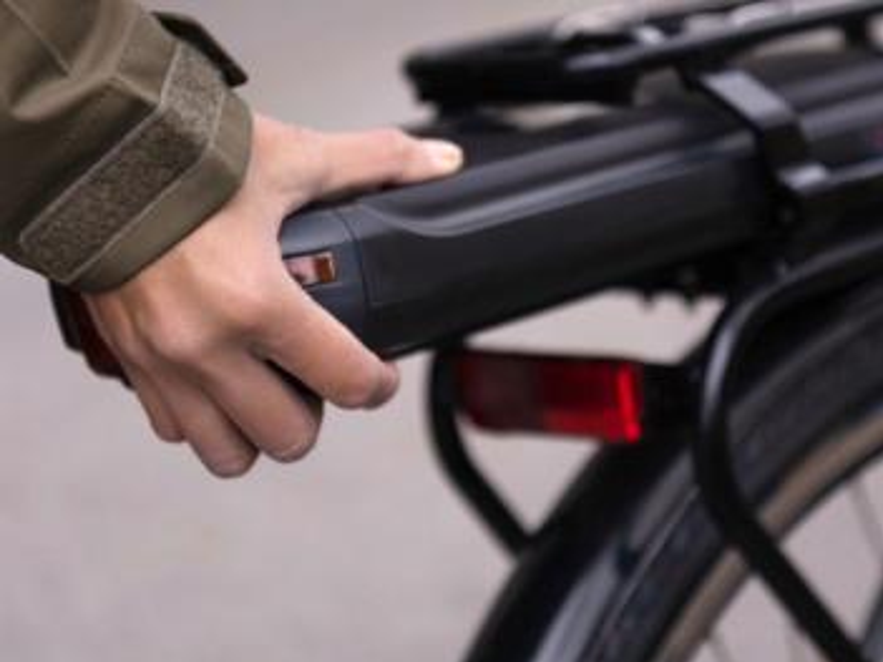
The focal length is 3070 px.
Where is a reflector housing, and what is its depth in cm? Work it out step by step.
Pixel: (554, 396)
Endpoints: (459, 386), (645, 403)
Apparent size = sqrt((645 - 459)^2 + (403 - 386)^2) = 187 px
True size ≈ 8.8 cm
Distance = focal length * true size / apparent size = 3070 * 8.8 / 187 = 144.5 cm
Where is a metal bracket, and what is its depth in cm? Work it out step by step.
Pixel: (466, 461)
Endpoints: (433, 356), (511, 555)
Apparent size = sqrt((511 - 433)^2 + (555 - 356)^2) = 214 px
True size ≈ 10.6 cm
Distance = focal length * true size / apparent size = 3070 * 10.6 / 214 = 152.1 cm
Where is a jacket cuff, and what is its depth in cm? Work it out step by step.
Pixel: (149, 182)
Endpoints: (56, 280), (232, 94)
Apparent size = sqrt((232 - 56)^2 + (280 - 94)^2) = 256 px
True size ≈ 10.0 cm
Distance = focal length * true size / apparent size = 3070 * 10.0 / 256 = 119.9 cm
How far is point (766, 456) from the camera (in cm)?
144.8
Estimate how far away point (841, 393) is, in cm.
146.3
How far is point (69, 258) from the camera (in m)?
1.200
